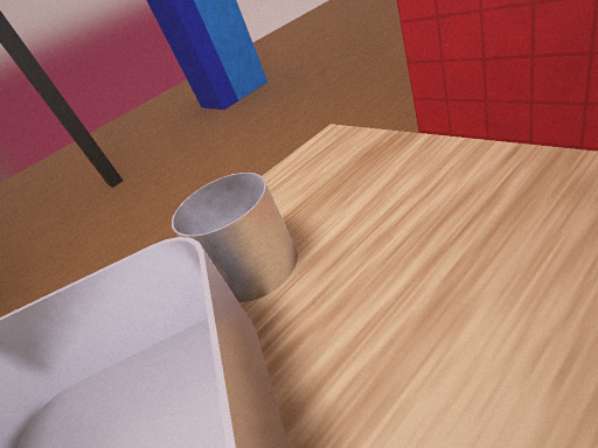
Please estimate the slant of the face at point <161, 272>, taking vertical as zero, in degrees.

0

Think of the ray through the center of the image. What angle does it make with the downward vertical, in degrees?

55

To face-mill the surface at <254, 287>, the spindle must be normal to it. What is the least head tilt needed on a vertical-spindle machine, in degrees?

90

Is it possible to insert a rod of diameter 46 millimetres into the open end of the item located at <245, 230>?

Yep.

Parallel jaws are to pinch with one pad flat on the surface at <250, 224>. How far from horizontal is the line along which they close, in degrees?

0

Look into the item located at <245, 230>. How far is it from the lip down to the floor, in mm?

63

